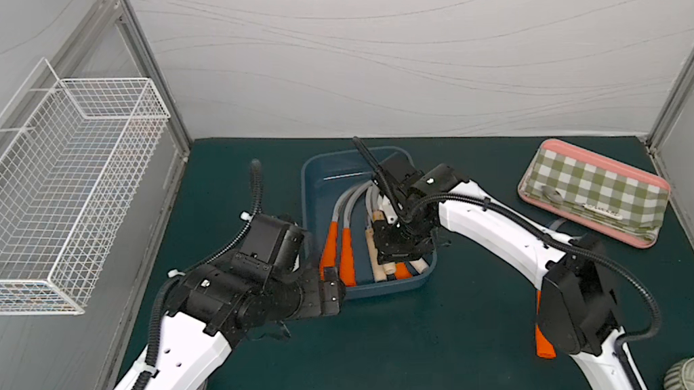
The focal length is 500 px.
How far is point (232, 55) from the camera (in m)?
1.07
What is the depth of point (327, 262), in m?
1.00
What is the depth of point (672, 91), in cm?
115.9
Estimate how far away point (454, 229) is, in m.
0.68
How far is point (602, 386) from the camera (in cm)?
62.9
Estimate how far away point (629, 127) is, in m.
1.26
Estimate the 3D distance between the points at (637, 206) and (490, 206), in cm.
60.7
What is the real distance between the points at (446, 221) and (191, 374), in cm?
36.6
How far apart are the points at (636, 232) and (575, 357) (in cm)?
56.1
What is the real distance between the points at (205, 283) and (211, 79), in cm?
73.1
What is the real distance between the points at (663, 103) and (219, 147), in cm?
108.4
